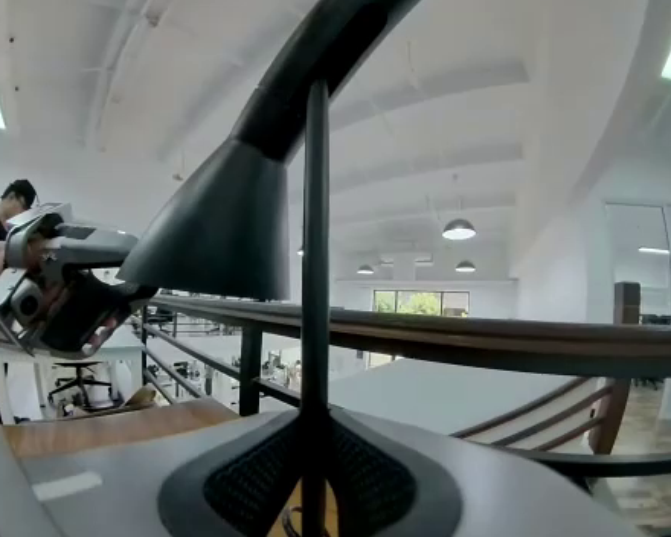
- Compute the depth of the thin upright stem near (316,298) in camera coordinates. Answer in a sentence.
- The thin upright stem near (316,298) is at a depth of 10.9 cm.
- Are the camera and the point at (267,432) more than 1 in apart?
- yes
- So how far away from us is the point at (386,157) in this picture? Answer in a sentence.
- From the lens, the point at (386,157) is about 406.6 cm away.
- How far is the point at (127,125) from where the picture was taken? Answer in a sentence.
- The distance between the lens and the point at (127,125) is 276.5 cm.
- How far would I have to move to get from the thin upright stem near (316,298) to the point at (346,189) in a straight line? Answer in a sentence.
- The thin upright stem near (316,298) and the point at (346,189) sit about 530.8 cm from each other.
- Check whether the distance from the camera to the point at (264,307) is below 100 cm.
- yes
